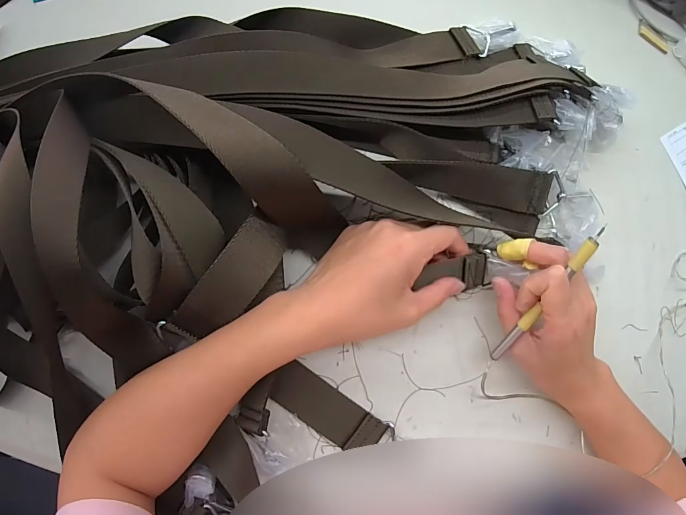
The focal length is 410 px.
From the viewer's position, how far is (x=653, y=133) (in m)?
0.391

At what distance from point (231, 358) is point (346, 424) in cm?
11.9

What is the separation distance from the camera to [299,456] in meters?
0.305

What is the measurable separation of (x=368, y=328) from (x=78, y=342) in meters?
0.272

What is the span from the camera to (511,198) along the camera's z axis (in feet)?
1.116

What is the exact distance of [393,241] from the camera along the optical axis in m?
0.280

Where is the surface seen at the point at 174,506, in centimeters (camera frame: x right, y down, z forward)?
(-15.0, 20.7, 28.0)

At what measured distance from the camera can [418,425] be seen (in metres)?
0.325

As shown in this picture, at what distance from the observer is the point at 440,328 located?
1.115 feet

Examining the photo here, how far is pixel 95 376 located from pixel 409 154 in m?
0.354

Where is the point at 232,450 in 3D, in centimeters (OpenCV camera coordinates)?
(-9.1, 15.2, 29.4)

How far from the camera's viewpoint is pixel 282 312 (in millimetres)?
276

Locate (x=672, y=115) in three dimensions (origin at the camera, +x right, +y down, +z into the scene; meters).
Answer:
(0.439, -0.198, 0.399)

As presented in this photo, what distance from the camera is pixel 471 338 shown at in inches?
13.40

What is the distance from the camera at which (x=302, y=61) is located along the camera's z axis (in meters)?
0.329

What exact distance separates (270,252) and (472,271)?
0.160m

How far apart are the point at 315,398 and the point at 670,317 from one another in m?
0.393
